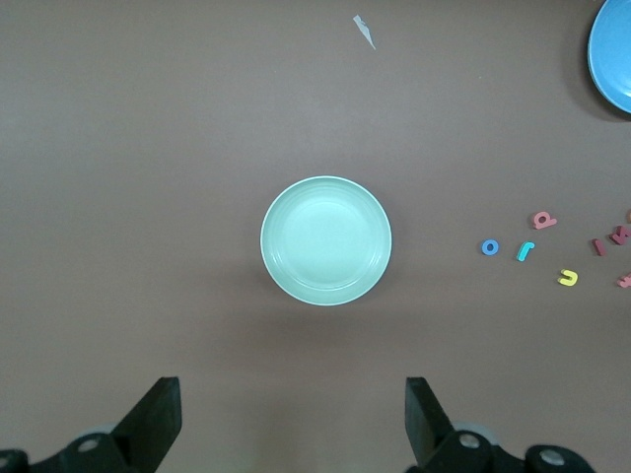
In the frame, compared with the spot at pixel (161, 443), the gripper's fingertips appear higher.
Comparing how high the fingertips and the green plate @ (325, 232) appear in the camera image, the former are lower.
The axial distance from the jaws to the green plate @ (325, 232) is 17 inches.
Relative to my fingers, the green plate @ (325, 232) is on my right.
